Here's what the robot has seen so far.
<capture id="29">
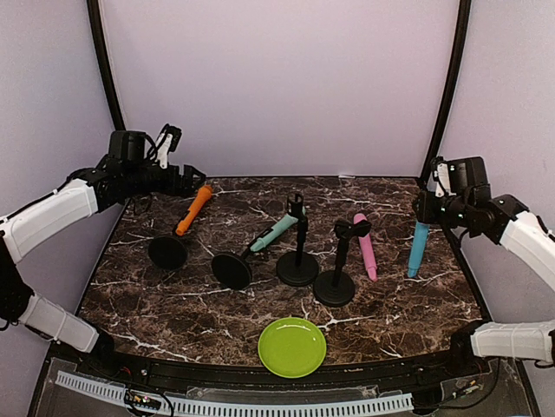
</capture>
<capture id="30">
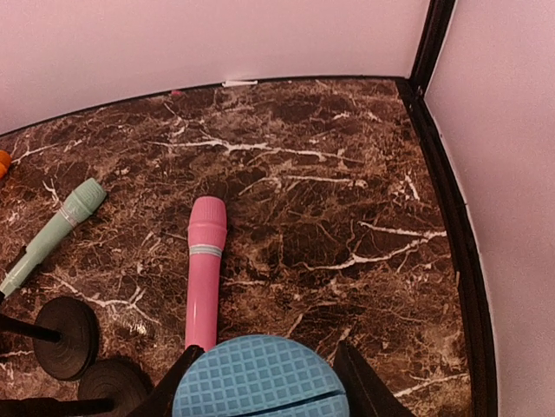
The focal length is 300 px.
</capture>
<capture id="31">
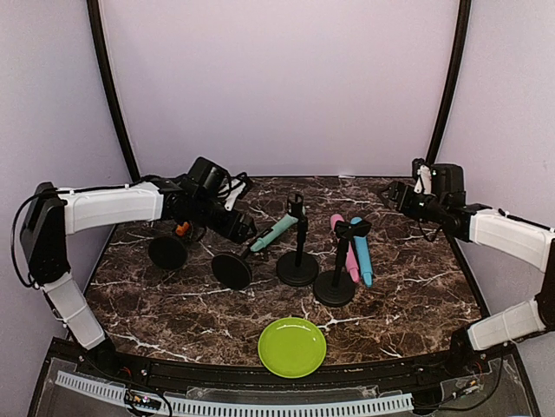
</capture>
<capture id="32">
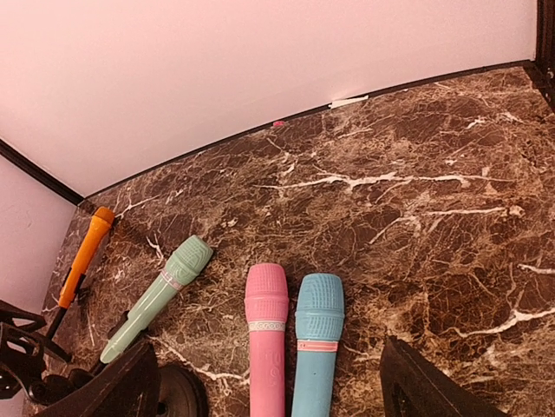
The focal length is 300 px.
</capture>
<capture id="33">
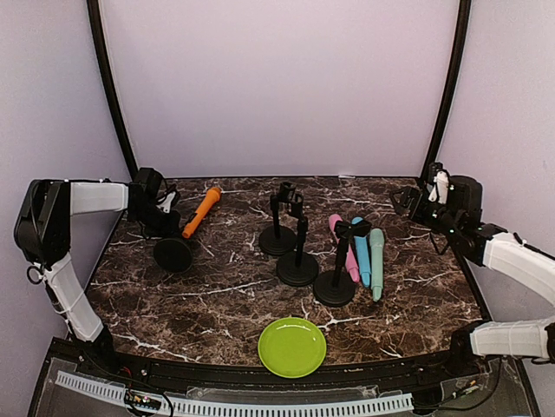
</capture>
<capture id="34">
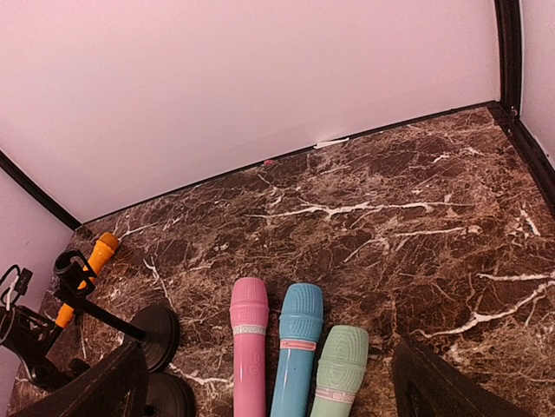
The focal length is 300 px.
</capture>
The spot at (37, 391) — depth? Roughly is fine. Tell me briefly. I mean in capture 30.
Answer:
0.27 meters.
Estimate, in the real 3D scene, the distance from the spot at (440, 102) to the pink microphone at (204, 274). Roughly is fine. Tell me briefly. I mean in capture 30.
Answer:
Straight line: 0.47 meters.
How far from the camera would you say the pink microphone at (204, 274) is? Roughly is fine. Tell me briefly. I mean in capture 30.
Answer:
I'd estimate 0.30 meters.
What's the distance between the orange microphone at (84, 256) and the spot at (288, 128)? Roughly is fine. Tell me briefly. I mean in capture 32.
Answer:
My estimate is 0.47 meters.
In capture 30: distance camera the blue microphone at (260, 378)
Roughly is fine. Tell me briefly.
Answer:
Maybe 0.06 meters.
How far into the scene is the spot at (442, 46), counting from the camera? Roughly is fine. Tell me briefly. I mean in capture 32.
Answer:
Roughly 0.33 meters.
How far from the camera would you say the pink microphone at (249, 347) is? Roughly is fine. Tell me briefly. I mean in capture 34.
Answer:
Its depth is about 0.29 meters.
